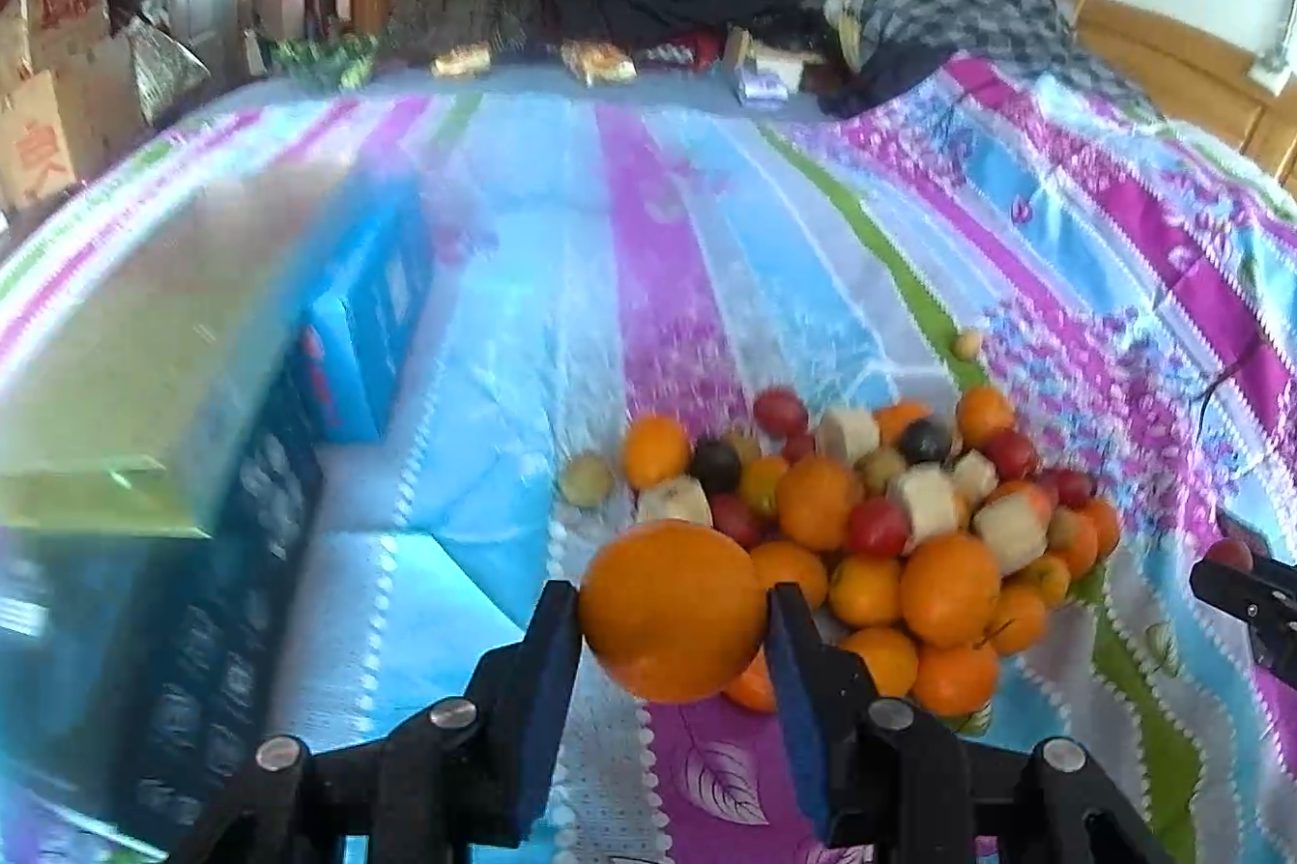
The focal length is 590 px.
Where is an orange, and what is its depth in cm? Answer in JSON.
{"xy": [673, 610], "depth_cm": 10.6}
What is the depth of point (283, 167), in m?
0.26
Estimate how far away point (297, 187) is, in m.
0.23
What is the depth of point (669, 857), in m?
0.17
